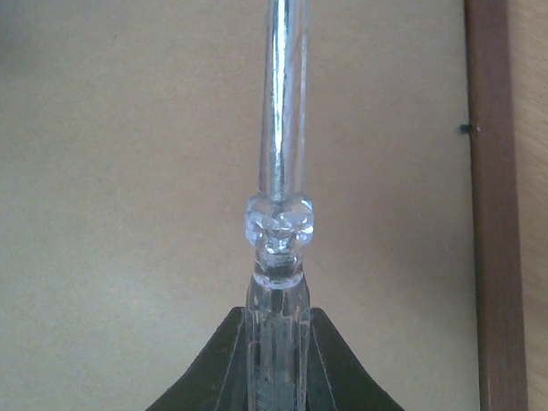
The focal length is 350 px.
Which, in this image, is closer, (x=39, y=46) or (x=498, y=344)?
(x=498, y=344)

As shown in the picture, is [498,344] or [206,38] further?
[206,38]

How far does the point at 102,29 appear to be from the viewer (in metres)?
0.22

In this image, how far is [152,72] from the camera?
0.21 meters

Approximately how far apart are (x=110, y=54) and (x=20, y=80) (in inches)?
2.62

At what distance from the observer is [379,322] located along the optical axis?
17.1 centimetres

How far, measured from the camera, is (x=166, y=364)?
0.624 feet

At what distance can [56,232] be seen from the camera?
0.21 m

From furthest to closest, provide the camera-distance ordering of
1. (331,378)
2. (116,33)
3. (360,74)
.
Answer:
(116,33) → (360,74) → (331,378)

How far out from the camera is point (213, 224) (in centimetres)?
19.3

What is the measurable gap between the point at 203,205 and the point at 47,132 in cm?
11.5

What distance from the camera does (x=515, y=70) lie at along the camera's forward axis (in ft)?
0.55

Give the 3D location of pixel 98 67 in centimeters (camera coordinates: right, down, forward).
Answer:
(-11.0, -8.6, 21.8)

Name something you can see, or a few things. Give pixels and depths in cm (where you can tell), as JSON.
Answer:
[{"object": "clear handle", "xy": [280, 231]}, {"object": "hardboard", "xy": [126, 169], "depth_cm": 20.8}]

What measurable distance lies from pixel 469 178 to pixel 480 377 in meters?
0.09

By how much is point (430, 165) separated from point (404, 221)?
30 millimetres

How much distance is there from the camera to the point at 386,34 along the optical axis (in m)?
0.18

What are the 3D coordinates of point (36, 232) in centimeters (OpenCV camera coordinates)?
(-14.5, 1.7, 21.3)
